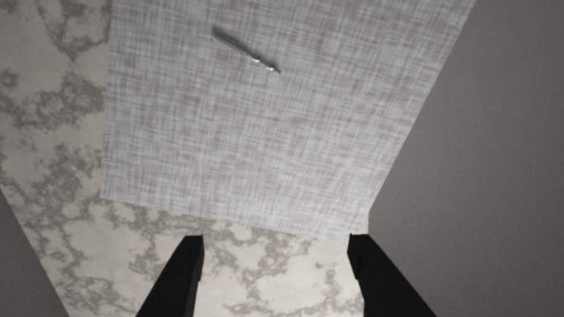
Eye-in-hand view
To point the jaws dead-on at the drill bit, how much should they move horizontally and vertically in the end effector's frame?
left: 1.8 centimetres, up: 2.4 centimetres
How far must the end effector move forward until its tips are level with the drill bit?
26.5 centimetres
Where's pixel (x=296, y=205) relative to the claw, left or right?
right
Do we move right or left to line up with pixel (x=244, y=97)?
left
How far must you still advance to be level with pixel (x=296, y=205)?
26.9 centimetres
